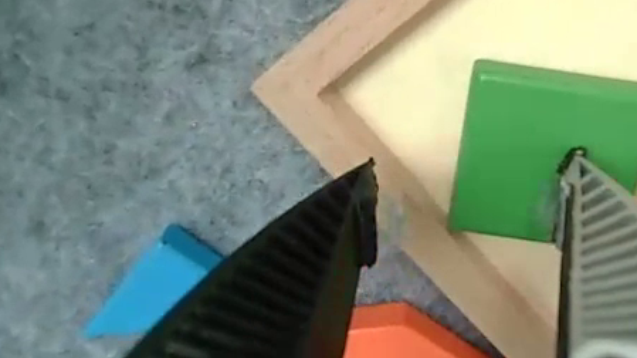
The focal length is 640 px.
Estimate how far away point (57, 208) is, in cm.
15.0
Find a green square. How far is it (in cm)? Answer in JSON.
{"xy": [528, 112], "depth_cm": 12.3}
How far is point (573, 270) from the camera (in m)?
0.094
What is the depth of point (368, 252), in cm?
12.0
